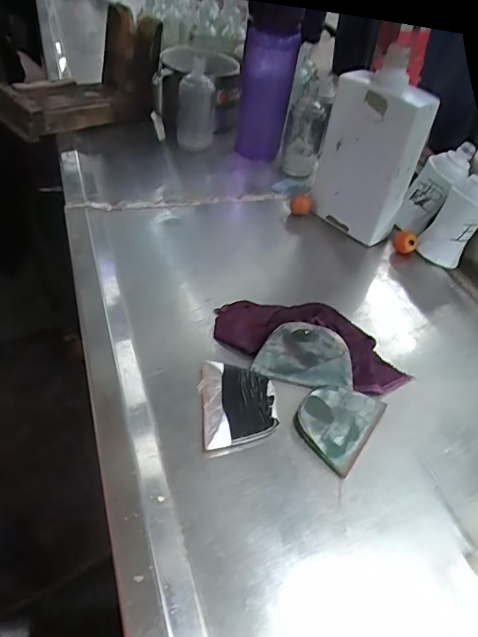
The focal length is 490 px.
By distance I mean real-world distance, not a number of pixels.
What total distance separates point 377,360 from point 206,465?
0.624ft

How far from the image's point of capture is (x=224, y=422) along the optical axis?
382 millimetres

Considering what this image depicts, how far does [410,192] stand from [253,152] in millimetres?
259

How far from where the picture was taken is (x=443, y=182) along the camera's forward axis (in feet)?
1.990

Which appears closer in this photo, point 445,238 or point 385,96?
point 385,96

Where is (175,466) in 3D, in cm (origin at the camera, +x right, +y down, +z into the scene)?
(-4.7, 10.9, 35.6)

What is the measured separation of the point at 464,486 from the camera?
0.373m

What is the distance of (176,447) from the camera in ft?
1.206

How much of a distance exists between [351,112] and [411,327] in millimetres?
254

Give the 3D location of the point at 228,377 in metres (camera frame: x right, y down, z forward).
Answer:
(-0.009, 0.051, 0.415)

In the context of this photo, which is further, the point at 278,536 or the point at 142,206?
the point at 142,206

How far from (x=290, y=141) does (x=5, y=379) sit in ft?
2.724

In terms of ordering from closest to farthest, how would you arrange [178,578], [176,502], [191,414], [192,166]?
[178,578], [176,502], [191,414], [192,166]

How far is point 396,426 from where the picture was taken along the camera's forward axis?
1.331 ft

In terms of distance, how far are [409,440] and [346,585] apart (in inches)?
5.18

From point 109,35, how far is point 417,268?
23.85 inches

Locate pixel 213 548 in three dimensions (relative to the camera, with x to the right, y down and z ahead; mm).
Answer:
(-16, 149, 315)

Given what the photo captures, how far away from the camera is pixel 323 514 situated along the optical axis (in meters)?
0.344

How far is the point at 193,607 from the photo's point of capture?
0.288 metres

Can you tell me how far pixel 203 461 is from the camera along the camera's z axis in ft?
1.186

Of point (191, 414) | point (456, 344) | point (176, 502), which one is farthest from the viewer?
point (456, 344)

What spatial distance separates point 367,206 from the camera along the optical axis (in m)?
0.585

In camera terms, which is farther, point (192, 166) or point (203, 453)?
point (192, 166)
